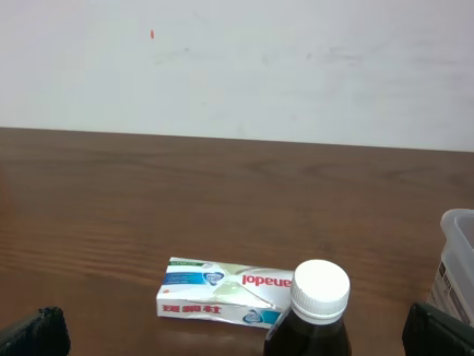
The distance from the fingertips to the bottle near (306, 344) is 11.6 centimeters.
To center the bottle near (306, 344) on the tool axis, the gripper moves 4.3 centimeters to the right and 8.4 centimeters down.
